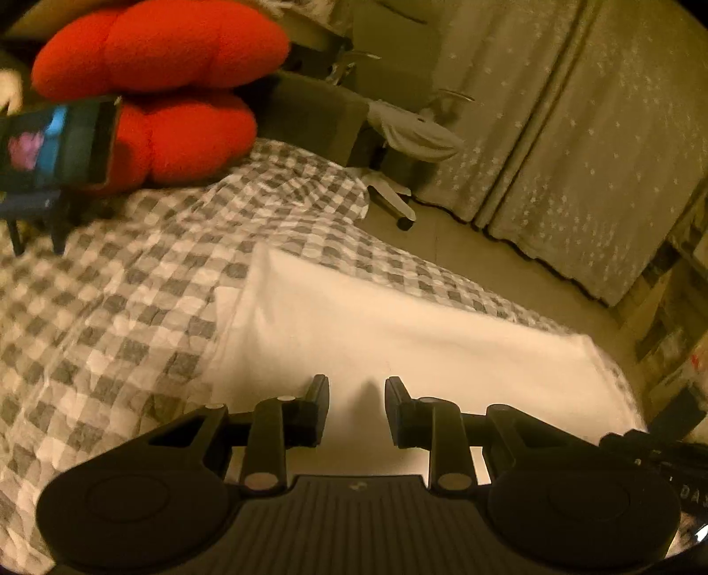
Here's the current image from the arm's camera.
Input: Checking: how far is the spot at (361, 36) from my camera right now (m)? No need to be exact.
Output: 1.10
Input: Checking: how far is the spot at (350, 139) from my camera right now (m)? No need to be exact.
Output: 0.59
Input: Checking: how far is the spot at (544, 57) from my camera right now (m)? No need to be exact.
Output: 1.15
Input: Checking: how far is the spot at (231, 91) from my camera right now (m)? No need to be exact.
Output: 0.38
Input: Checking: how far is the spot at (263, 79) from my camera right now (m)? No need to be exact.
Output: 0.44
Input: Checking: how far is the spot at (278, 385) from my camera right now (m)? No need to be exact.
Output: 0.16
